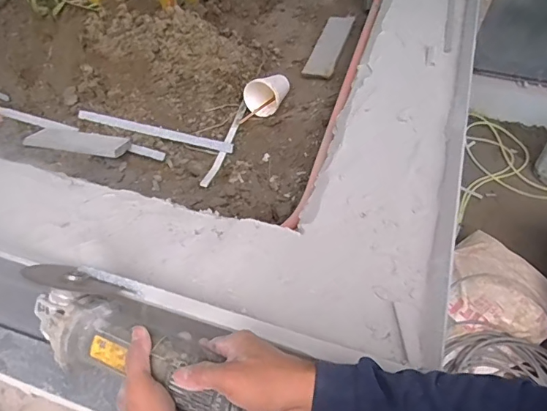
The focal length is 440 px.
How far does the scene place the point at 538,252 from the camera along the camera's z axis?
67.66 inches

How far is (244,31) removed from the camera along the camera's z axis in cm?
111.9

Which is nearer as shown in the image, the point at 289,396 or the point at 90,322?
the point at 289,396

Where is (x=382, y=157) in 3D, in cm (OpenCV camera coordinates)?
(16.9, -7.5, 67.5)

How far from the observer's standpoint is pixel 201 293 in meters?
0.53

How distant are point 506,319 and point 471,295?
0.12m

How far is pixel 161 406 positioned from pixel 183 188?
1.686ft

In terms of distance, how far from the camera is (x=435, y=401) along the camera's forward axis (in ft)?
1.16

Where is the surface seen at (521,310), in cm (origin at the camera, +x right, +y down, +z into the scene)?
(79.9, 34.0, 139.1)

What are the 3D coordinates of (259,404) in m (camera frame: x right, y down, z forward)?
(-0.011, 0.167, 0.372)

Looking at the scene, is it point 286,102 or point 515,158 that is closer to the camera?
point 286,102

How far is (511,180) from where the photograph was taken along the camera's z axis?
1908 millimetres

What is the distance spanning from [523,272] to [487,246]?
0.14 m

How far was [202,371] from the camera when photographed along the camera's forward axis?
39.3 centimetres

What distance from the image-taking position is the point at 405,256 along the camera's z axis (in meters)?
0.56

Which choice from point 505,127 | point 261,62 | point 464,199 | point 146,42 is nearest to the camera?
point 146,42

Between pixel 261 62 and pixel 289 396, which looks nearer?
pixel 289 396

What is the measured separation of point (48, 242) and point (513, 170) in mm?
1942

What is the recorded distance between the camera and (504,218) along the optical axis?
179.4 cm

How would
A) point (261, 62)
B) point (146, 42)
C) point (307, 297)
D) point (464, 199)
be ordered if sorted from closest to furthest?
1. point (307, 297)
2. point (146, 42)
3. point (261, 62)
4. point (464, 199)

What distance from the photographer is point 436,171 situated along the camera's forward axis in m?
0.64

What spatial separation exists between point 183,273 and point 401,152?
38.0 cm

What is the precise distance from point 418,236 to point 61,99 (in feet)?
2.71
